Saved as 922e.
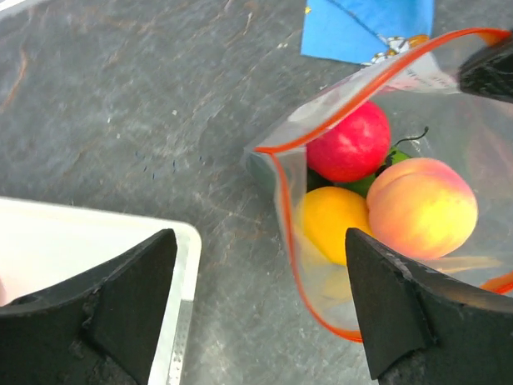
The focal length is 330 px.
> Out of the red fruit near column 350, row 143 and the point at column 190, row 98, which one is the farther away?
the point at column 190, row 98
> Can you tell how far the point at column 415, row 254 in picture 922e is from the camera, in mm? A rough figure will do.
240 millimetres
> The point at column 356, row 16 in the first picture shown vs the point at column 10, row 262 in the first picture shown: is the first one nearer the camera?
nope
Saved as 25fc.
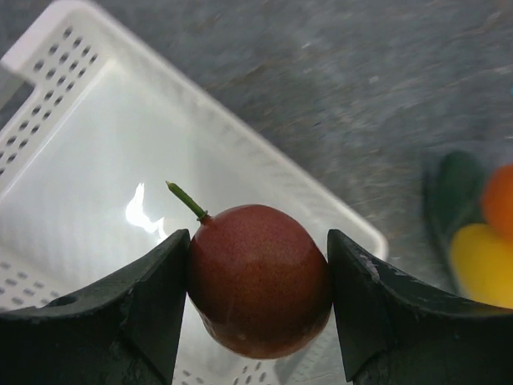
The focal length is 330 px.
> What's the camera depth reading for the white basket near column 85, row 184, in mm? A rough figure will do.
291 millimetres
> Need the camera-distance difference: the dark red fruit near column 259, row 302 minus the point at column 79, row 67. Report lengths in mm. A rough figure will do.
-145 millimetres
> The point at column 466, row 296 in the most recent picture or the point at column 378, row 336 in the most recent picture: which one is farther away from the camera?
the point at column 466, row 296 in the most recent picture
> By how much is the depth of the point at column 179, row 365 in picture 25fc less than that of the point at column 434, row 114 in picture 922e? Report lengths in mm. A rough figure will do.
107 millimetres
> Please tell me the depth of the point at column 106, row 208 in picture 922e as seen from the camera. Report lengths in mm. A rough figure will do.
374 millimetres
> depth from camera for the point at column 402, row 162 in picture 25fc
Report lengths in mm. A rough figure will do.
348 millimetres
